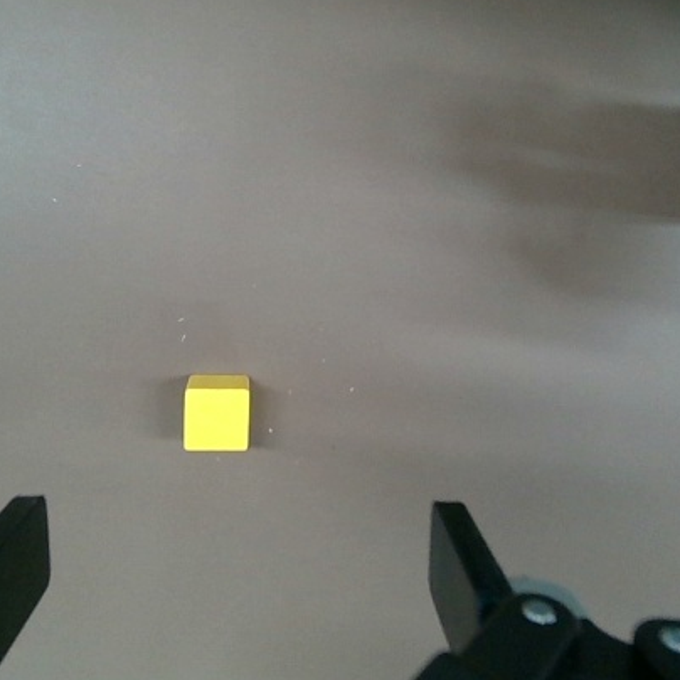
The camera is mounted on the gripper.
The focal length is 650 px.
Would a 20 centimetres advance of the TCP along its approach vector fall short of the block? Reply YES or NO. YES
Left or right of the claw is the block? left
